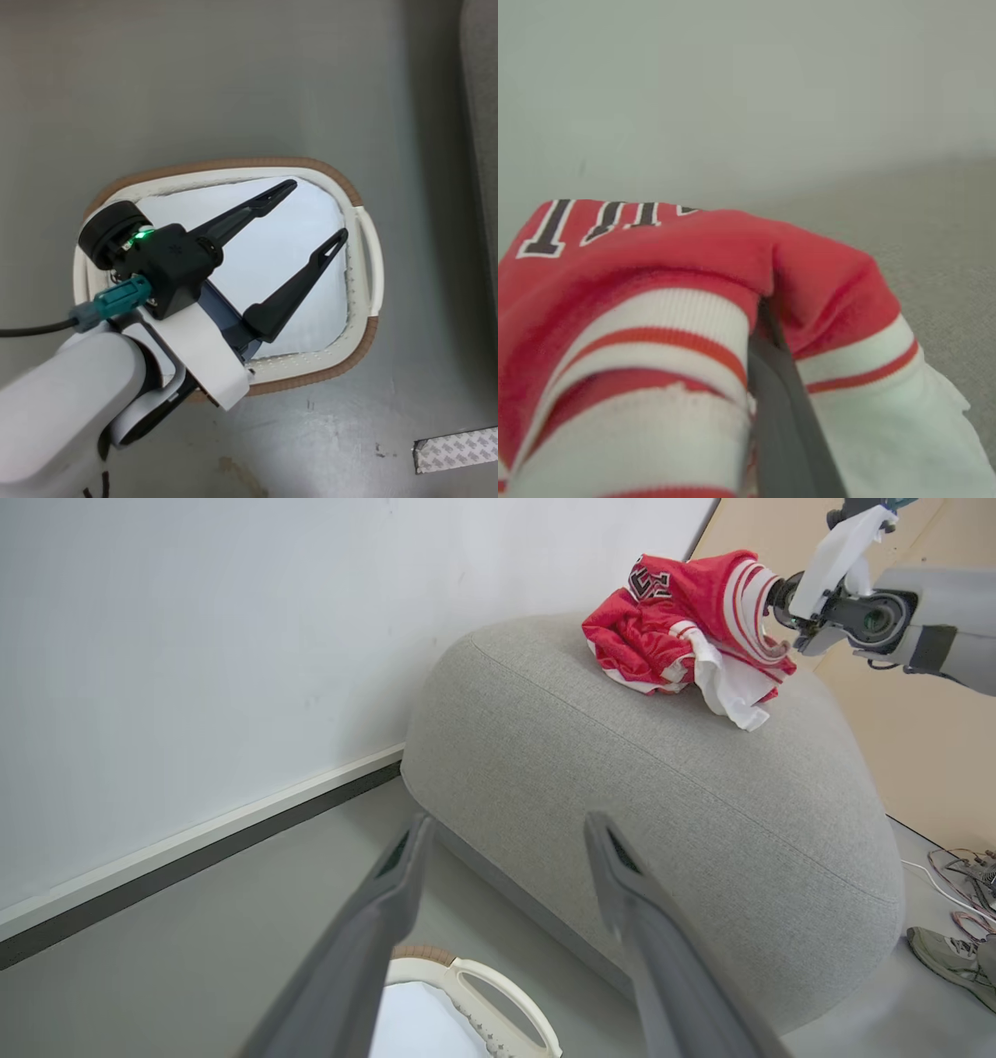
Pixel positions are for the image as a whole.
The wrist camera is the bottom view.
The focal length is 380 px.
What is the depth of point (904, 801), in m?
1.233
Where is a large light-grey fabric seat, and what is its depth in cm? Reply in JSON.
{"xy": [662, 793], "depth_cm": 35.0}
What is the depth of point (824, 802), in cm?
34.7
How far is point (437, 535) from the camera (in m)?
0.468
